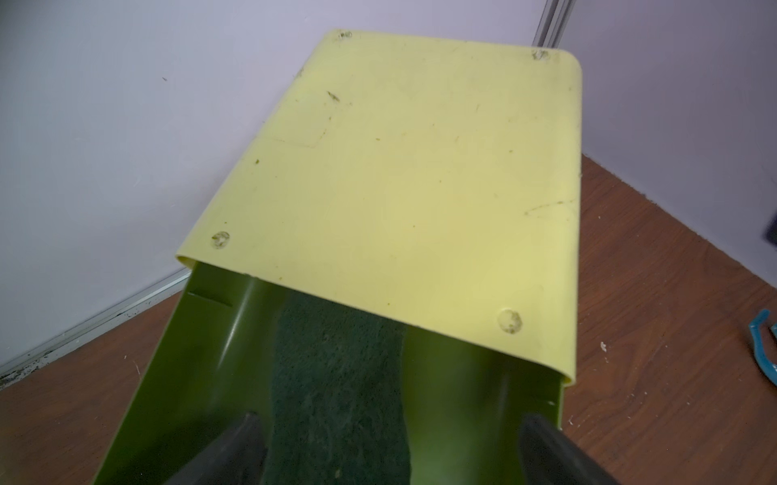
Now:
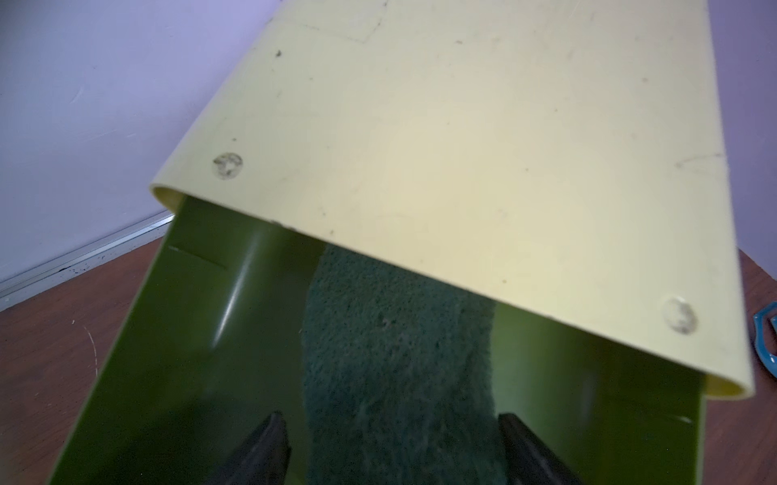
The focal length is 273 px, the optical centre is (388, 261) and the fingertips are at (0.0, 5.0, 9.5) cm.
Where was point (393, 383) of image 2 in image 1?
[330, 380]
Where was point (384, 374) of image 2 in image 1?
[325, 374]
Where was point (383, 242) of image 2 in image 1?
[312, 283]
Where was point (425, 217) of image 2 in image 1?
[343, 262]
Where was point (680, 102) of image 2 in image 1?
[536, 163]
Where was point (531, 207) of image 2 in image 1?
[416, 250]
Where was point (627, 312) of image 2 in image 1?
[472, 320]
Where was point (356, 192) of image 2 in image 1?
[298, 250]
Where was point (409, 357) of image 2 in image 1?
[342, 361]
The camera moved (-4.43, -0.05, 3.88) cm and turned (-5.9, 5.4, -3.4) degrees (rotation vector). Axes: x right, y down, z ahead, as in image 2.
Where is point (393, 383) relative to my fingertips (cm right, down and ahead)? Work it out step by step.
In image 1: (330, 380)
Lens distortion: small
Without the rotation = (330, 380) rotated by (5.9, -5.4, 3.4) degrees = (299, 346)
Parallax in x = 299 - 393 = -94 px
Pixels from centre = 299 - 388 = -89 px
Depth = (focal length · move right - pixels from centre · move ahead) / parallax = (273 · (-4.43) - (-89) · 3.88) / (-94) = (-1209.39 - (-345.32)) / (-94) = -864.07 / (-94) = 9.2 cm
Right of the camera ≈ 0.2 cm
Down from the camera ≈ 3.8 cm
From the fingertips = (right, down, depth) - fingertips = (0.2, 3.8, 9.2) - (0.0, 5.0, 9.5) = (0.2, -1.2, -0.3) cm
Would the fingertips close on that exact spot? maybe
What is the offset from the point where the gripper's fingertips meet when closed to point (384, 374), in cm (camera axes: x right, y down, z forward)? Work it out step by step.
In image 1: (325, 374)
Lens distortion: small
Without the rotation = (325, 374) rotated by (5.9, -5.4, 3.4) degrees = (294, 340)
Parallax in x = 294 - 384 = -90 px
Pixels from centre = 294 - 388 = -94 px
Depth = (focal length · move right - pixels from centre · move ahead) / parallax = (273 · (-4.43) - (-94) · 3.88) / (-90) = (-1209.39 - (-364.72)) / (-90) = -844.67 / (-90) = 9.4 cm
Right of the camera ≈ -0.1 cm
Down from the camera ≈ 3.6 cm
From the fingertips = (right, down, depth) - fingertips = (-0.1, 3.6, 9.4) - (0.0, 5.0, 9.5) = (-0.1, -1.4, -0.1) cm
Would the fingertips close on that exact spot? maybe
